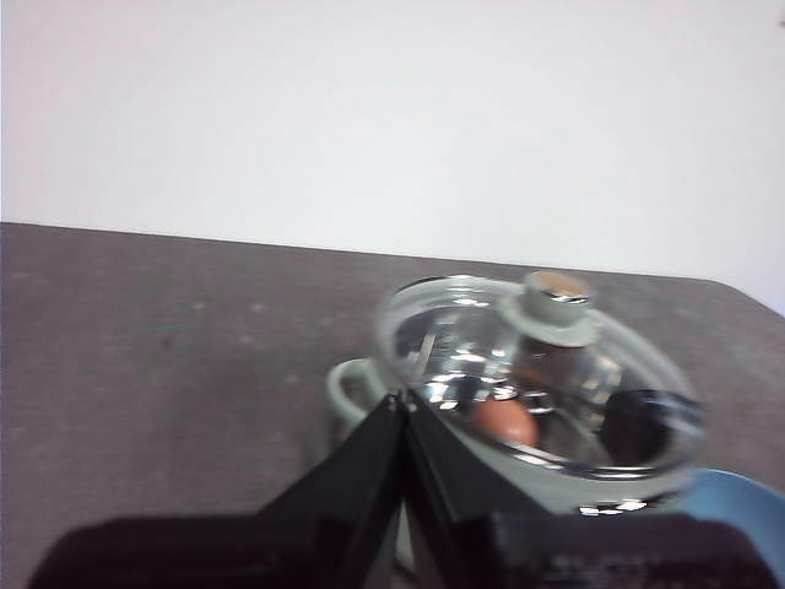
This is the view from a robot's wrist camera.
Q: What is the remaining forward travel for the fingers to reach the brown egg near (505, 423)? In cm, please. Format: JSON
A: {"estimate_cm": 24.6}
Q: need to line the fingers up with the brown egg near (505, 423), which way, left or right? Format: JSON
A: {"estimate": "right"}
